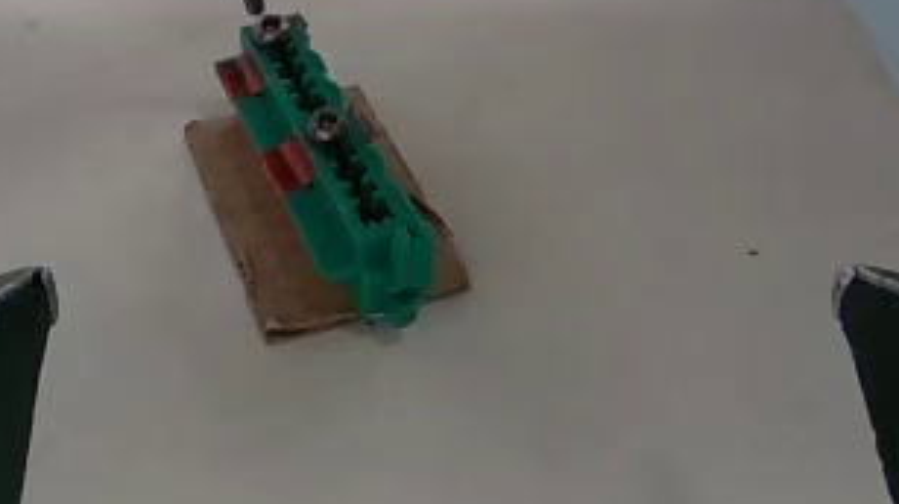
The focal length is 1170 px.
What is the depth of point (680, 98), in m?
0.18
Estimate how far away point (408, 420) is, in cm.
13.9
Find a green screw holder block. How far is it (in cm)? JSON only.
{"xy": [370, 238], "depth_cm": 13.9}
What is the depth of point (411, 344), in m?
0.15
